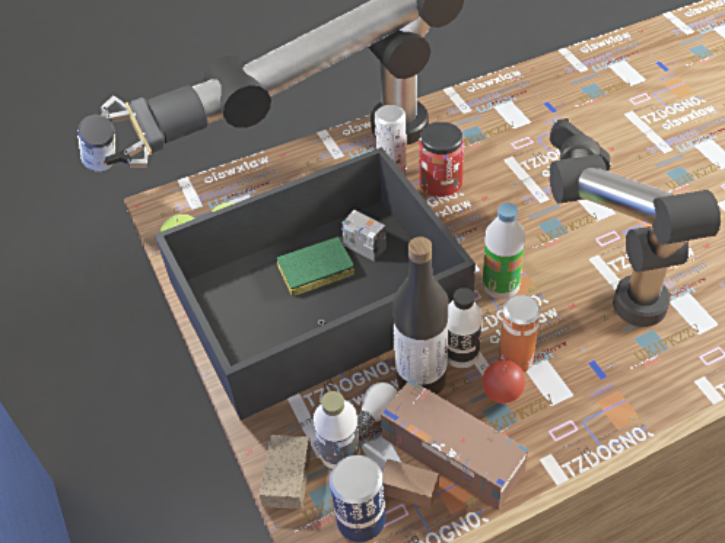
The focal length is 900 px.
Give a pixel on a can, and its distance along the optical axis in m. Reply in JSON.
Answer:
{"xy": [358, 498], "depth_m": 1.120}

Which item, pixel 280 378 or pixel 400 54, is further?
pixel 400 54

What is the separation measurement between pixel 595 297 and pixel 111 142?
0.80 meters

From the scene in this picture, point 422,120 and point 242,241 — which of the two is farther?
point 422,120

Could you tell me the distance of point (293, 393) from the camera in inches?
53.57

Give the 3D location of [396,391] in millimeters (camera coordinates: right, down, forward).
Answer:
(49, 174, 1311)

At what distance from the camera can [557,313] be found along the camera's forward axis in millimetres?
1435

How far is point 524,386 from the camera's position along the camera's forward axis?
1.31 m

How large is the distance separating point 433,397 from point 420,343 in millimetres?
87

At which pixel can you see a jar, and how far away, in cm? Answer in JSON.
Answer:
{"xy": [441, 159], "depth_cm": 153.9}

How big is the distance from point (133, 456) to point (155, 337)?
34.3 centimetres

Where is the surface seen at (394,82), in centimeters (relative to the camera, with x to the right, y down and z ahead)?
(5.7, -33.9, 161.8)

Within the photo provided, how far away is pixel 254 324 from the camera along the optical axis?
57.13 inches

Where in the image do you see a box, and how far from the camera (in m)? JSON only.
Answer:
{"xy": [410, 483], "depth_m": 1.222}

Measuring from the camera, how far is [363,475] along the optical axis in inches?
44.89

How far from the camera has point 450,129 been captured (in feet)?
5.10

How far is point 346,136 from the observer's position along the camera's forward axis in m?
1.73

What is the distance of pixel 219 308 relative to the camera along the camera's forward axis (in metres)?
1.48

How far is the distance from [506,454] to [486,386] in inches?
5.09
